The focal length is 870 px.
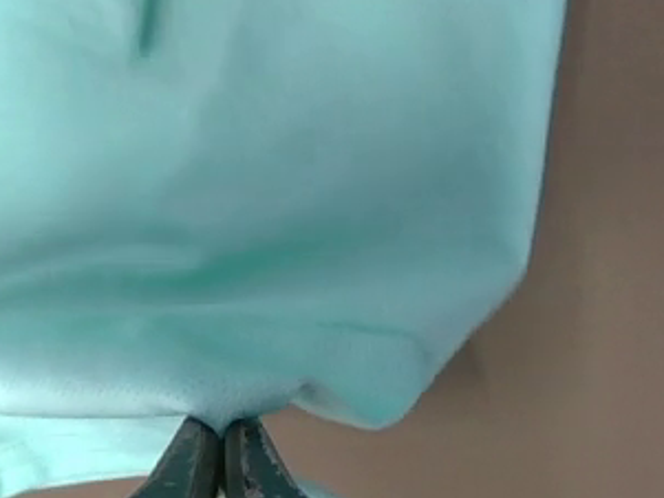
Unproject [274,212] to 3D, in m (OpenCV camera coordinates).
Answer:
(-0.014, -0.008, 0.204)

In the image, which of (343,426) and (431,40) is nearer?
(431,40)

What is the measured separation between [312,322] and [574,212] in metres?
0.062

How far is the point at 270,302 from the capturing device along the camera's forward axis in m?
0.203

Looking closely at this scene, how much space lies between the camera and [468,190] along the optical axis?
191 millimetres

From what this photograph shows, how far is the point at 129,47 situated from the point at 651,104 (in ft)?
0.367

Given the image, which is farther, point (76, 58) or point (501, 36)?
point (76, 58)

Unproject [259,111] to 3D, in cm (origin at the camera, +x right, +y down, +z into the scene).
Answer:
(-1.7, -3.1, 19.7)

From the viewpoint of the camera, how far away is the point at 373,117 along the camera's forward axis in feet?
0.624

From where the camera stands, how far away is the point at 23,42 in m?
0.206

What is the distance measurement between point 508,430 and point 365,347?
47 mm

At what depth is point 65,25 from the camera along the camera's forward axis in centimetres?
20.0

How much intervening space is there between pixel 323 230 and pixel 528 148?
0.049 m

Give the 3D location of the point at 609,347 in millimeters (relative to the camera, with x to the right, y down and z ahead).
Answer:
(62, 22, 201)

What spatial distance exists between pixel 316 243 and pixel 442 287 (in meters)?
0.030

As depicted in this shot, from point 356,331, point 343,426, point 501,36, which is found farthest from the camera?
point 343,426

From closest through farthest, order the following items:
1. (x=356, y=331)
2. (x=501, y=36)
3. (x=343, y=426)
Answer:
(x=501, y=36) → (x=356, y=331) → (x=343, y=426)

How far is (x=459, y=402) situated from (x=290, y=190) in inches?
2.69

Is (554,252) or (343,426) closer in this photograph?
(554,252)

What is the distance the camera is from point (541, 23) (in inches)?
6.80

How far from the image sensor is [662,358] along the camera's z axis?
7.81 inches

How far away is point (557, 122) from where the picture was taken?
182 millimetres

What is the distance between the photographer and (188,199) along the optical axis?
20.9 cm
